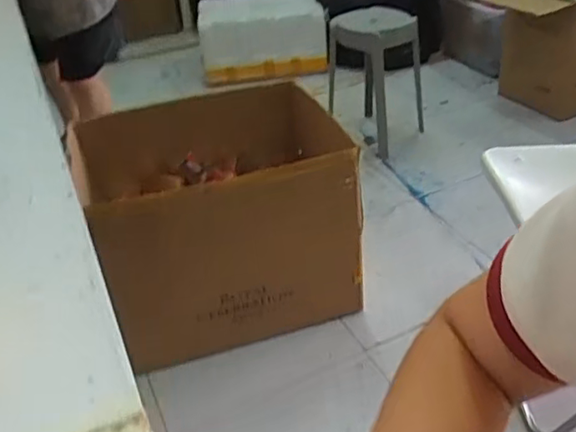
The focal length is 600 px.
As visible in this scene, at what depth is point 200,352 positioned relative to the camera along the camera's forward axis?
1.363m

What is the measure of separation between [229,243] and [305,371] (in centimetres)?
34.1

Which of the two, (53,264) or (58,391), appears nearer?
(58,391)

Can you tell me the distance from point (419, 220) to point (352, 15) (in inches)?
29.87

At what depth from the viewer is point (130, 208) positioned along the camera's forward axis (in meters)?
1.105

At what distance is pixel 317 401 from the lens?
1.263 metres

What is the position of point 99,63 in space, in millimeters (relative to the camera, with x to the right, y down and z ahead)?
(-606, -492, 1941)

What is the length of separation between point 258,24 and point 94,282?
2205mm

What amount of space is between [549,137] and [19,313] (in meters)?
2.074

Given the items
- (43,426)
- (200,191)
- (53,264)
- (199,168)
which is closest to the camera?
(43,426)

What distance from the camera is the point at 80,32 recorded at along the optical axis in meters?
1.703

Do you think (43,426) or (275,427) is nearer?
(43,426)

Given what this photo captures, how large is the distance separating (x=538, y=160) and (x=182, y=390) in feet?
2.812

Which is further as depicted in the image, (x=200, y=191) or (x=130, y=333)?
(x=130, y=333)

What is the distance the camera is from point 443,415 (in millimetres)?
330

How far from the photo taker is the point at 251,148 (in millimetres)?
1673

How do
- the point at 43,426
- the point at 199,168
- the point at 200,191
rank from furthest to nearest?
the point at 199,168 > the point at 200,191 > the point at 43,426

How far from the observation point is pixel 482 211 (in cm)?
180.0

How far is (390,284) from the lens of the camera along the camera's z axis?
5.002 feet

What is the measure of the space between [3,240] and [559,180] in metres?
0.982

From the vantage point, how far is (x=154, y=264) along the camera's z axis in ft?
3.954

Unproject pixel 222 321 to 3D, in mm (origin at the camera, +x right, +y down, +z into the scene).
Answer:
(-142, 231, 1332)

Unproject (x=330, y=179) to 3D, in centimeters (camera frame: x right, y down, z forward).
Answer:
(8.6, -7.4, 121.2)
